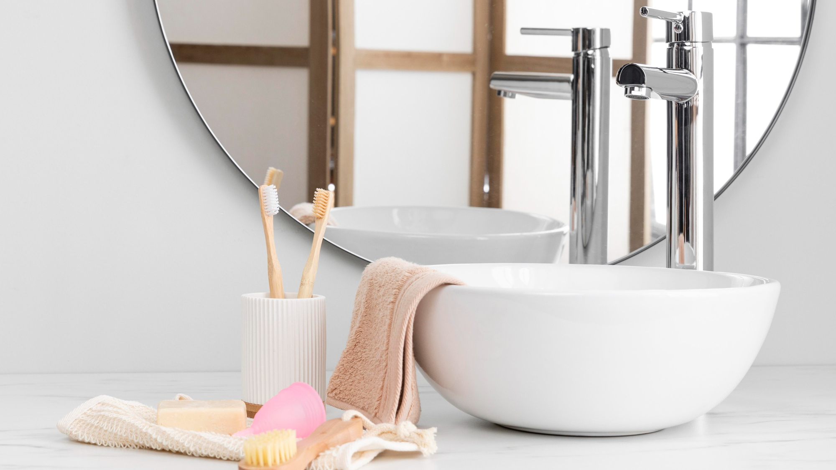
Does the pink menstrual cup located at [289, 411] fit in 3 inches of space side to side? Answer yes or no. Yes.
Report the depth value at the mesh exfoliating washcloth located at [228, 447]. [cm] About 93.3 centimeters.
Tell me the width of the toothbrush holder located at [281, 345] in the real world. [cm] About 8.0 centimeters.
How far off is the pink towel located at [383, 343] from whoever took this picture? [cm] About 100.1 centimeters.
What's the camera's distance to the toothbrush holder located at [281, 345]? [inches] About 41.9 inches.
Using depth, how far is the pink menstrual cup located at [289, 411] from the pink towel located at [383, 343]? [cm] About 10.4 centimeters.
